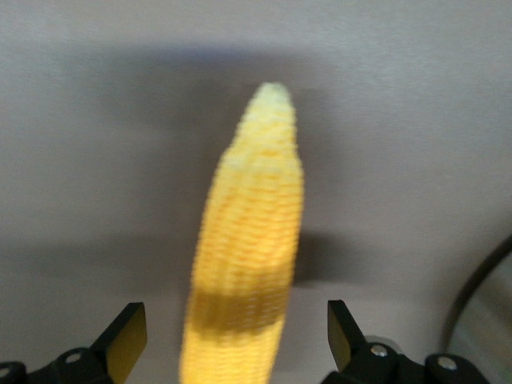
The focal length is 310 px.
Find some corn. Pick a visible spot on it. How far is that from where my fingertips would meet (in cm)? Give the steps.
Where the fingertips would meet: pixel (237, 306), depth ≈ 16.4 cm
Corn: pixel (242, 272), depth ≈ 12.5 cm
Ahead = object depth − fingertip depth = 12.5 − 16.4 = -3.9 cm
Right of the fingertips ≈ 0.5 cm
Down from the fingertips ≈ -2.8 cm
Distance = √(ahead² + right² + down²) = √((-3.9)² + 0.5² + (-2.8)²) = 4.8 cm
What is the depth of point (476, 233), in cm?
16.2
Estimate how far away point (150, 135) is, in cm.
15.3
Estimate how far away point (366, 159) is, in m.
0.152
